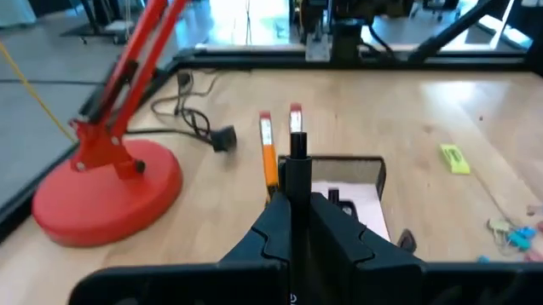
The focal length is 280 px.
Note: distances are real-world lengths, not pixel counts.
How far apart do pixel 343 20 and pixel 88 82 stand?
9.653ft

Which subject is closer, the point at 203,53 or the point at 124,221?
the point at 124,221

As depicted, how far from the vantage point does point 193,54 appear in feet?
2.08

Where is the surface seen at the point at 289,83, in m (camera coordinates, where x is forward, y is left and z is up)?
(0.536, -0.035, 0.134)

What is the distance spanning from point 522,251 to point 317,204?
10.36 inches

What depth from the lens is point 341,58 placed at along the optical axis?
568mm

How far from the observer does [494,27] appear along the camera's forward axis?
3206mm

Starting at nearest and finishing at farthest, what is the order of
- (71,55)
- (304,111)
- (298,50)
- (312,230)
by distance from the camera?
1. (312,230)
2. (304,111)
3. (298,50)
4. (71,55)

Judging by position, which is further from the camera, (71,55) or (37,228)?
(71,55)

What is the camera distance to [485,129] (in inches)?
15.28

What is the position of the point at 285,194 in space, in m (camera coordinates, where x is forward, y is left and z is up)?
(0.104, -0.005, -0.016)

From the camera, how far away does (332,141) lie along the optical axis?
379 millimetres

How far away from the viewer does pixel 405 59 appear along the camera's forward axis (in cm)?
55.2

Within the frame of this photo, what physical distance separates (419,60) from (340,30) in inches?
6.69

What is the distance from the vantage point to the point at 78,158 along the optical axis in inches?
10.05

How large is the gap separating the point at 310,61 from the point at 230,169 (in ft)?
1.10

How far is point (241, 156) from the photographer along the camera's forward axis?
364 mm

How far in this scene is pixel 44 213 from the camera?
0.26m

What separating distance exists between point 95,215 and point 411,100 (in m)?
0.47

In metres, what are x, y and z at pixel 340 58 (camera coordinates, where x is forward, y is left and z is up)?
(0.568, -0.142, 0.194)

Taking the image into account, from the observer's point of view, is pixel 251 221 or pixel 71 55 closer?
pixel 251 221

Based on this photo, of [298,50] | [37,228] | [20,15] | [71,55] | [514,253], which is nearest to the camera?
[514,253]

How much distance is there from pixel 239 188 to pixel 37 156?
6.918 feet
